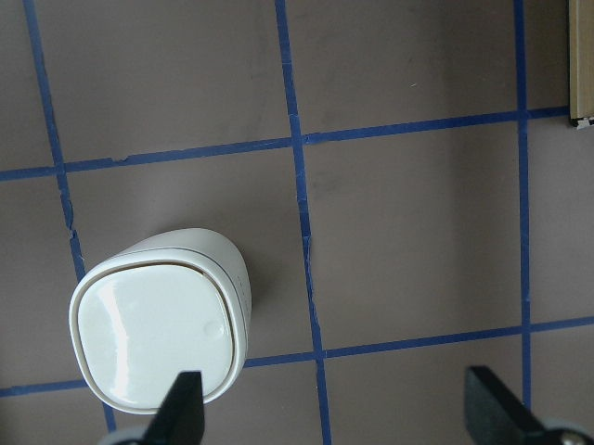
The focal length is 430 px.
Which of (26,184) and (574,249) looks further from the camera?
(574,249)

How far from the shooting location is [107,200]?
0.444 m

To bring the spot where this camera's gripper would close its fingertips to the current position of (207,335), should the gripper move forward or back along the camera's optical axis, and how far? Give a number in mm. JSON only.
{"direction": "forward", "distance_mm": 171}

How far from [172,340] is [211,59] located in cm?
26.9

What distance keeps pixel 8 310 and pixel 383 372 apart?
41.7 cm

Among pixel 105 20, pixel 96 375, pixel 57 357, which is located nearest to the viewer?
pixel 96 375

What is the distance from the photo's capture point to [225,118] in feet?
1.427

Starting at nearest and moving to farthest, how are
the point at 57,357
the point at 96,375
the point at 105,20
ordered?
1. the point at 96,375
2. the point at 105,20
3. the point at 57,357

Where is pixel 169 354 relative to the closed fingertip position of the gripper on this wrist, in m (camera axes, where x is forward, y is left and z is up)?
(0.172, 0.114, -0.044)

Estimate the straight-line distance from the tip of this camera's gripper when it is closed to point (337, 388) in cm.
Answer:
35.9

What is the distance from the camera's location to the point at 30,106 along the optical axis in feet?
1.378

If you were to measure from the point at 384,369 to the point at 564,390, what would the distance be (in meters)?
0.219

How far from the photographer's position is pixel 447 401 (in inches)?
19.70

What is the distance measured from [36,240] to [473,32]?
0.496 metres

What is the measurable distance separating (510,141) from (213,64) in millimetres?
316

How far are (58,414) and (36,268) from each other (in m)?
0.173

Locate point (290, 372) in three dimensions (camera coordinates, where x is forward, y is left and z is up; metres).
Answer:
(0.485, 0.014, -0.173)

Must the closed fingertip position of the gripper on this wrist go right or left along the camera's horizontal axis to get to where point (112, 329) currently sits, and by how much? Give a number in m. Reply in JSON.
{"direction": "left", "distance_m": 0.154}

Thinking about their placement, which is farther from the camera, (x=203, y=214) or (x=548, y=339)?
(x=548, y=339)

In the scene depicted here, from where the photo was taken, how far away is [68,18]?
41.2 cm

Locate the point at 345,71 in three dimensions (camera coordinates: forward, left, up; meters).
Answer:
(0.432, -0.043, 0.149)

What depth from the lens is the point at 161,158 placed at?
1.442 feet

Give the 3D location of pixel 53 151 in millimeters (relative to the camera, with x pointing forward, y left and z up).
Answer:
(430, 251, 69)

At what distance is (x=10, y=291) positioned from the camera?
45.5 centimetres

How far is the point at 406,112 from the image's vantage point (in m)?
0.441

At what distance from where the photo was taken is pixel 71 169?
436 millimetres
